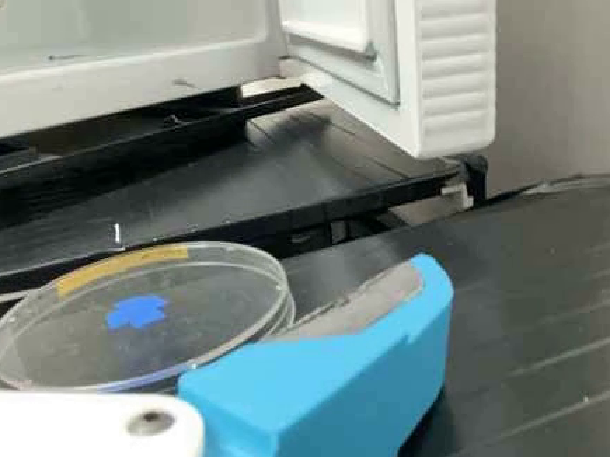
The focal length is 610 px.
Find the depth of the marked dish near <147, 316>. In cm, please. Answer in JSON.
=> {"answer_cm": 20.6}
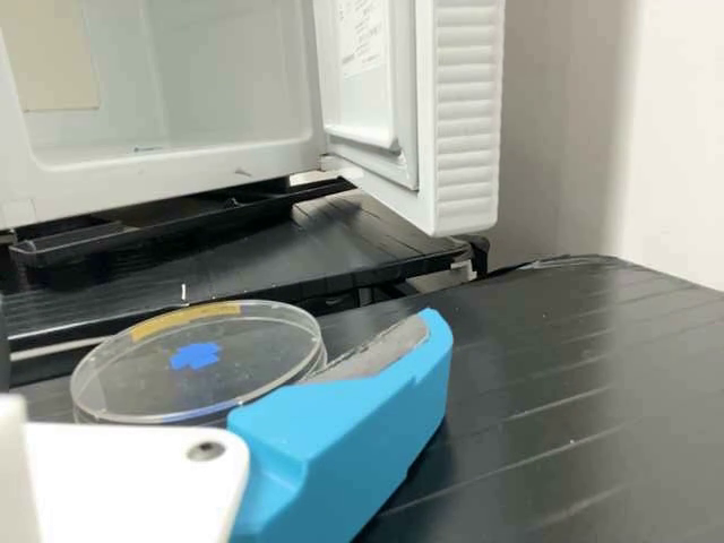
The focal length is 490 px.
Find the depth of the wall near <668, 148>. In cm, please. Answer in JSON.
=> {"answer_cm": 25.7}
